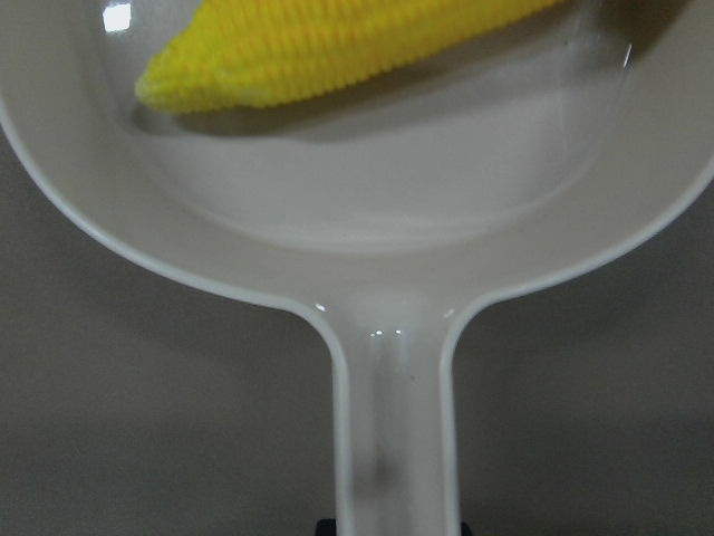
The depth of point [258, 158] is 18.5 centimetres.
The distance from point [462, 417] to point [46, 79] is 18.3 centimetres.
In camera coordinates, point [23, 443] has a depth of 20.0 centimetres.
Of point [320, 25] and point [232, 410], the one with the larger depth is point [232, 410].
